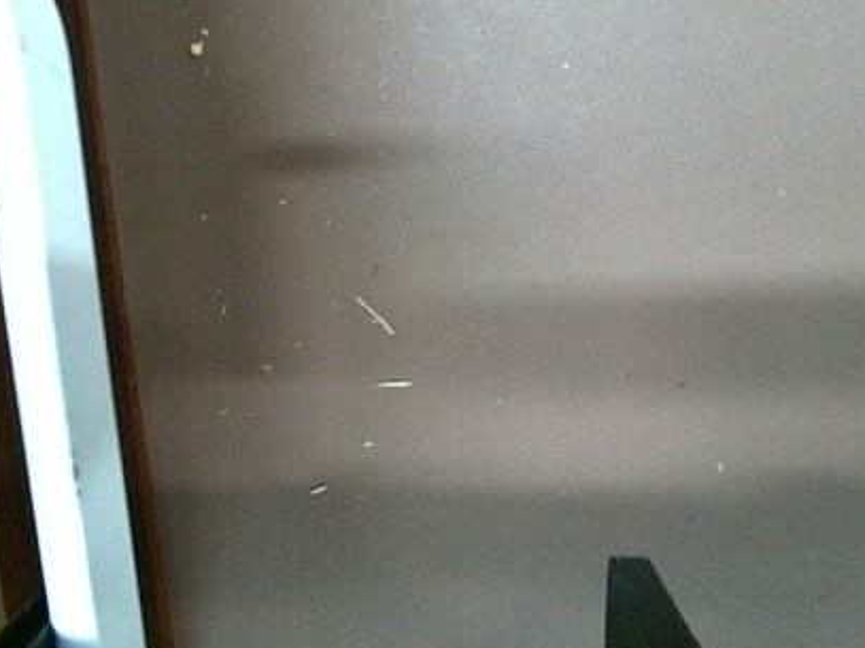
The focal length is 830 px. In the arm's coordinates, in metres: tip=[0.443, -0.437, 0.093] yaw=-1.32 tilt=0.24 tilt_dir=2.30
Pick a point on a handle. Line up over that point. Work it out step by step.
Handle: at (30, 279)
Spot straight below the gripper: (454, 395)
Error right in the picture: about -0.035 m
Error up in the picture: about 0.069 m
Picture right, in the arm's axes = (cos(yaw), sin(yaw)) = (cos(-1.32), sin(-1.32)) = (0.248, -0.969)
Picture up, in the arm's axes = (-sin(yaw), cos(yaw)) = (0.969, 0.248)
Move = error right * picture right + error up * picture up = -0.035 * (0.248, -0.969) + 0.069 * (0.969, 0.248) = (0.058, 0.051) m
New position = tip + move = (0.443, -0.437) + (0.058, 0.051) = (0.501, -0.386) m
Distance to move = sqrt(0.058^2 + 0.051^2) = 0.077 m
Already lined up (within 0.02 m)? 0.077 >= 0.02, so no
